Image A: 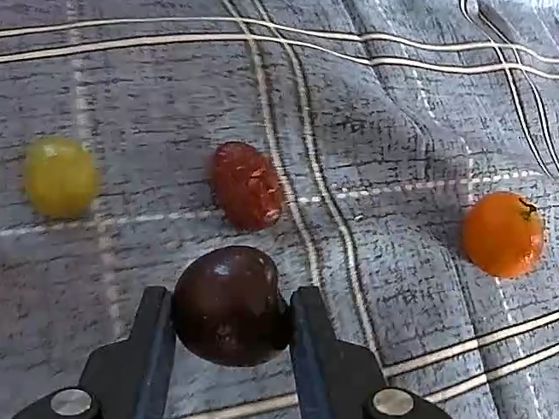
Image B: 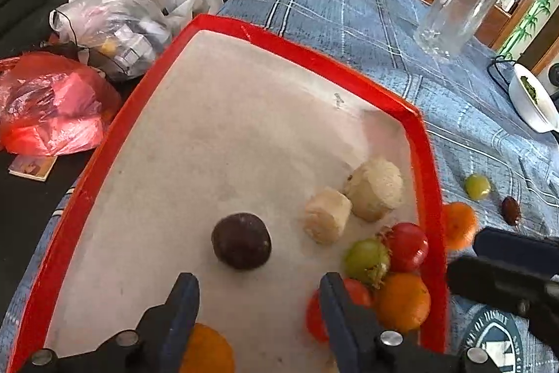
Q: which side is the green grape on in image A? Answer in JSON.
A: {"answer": "left"}
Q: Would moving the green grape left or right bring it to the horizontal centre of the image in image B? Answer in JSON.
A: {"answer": "left"}
